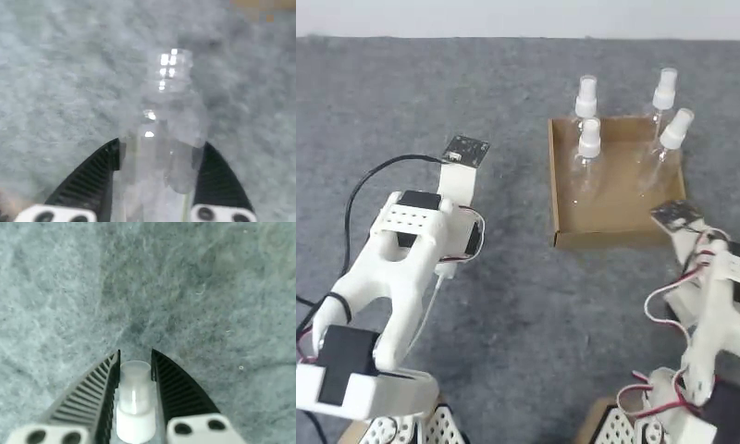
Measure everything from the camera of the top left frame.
Is the surface at column 214, row 98 nearer than 0.2 m to the camera or not? Return a boolean. True
closer one? the surface at column 226, row 213 / the uncapped bottle near column 174, row 99 The surface at column 226, row 213.
What is the direct line distance between the uncapped bottle near column 174, row 99 and the surface at column 149, row 49? I need it in meters. Approx. 0.029 m.
Estimate how far the surface at column 78, row 53 lies from the surface at column 226, row 213 in the physical scene. I need it in meters. Approx. 0.100 m.
Roughly how far is the surface at column 268, row 19 from the surface at column 213, row 108 in the actual scene? I need it in meters. Approx. 0.051 m.
